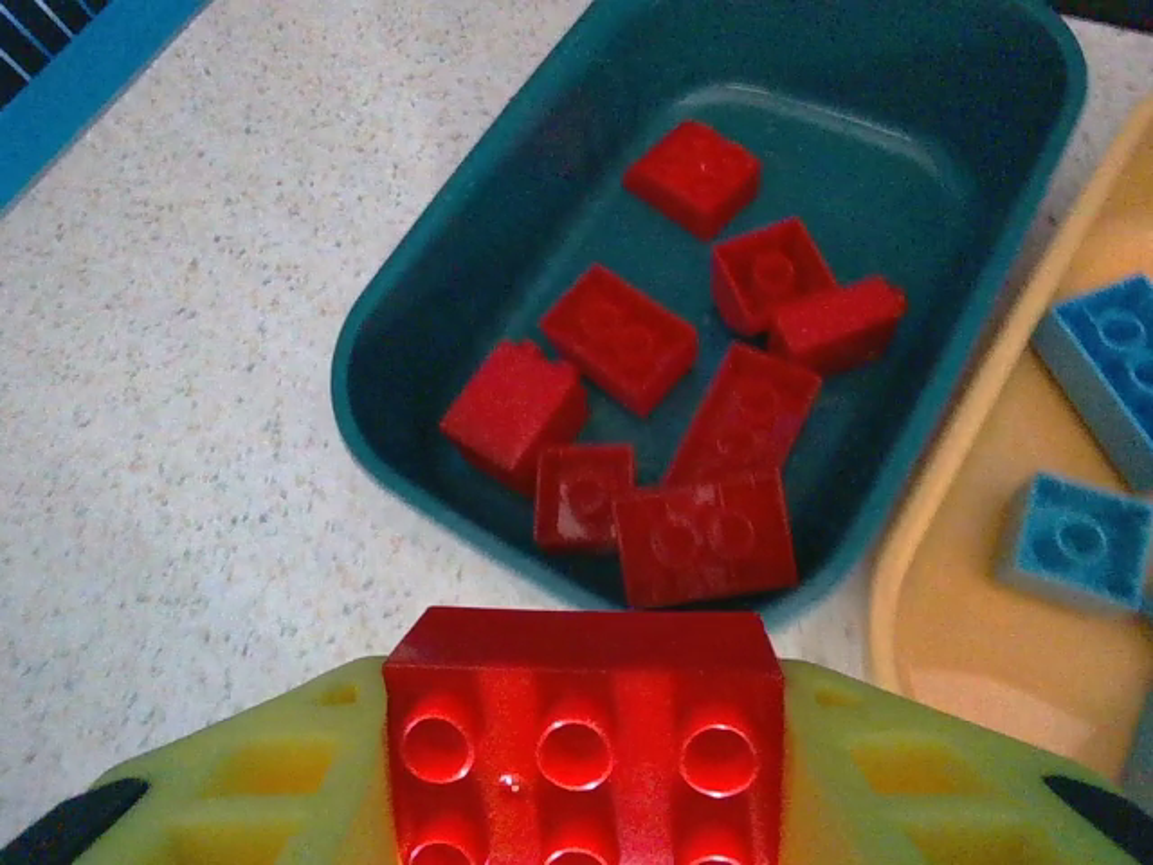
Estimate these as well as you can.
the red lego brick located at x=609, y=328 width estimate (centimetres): 3.5
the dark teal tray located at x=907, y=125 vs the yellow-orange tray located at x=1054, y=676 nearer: yellow-orange tray
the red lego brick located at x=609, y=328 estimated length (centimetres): 5.2
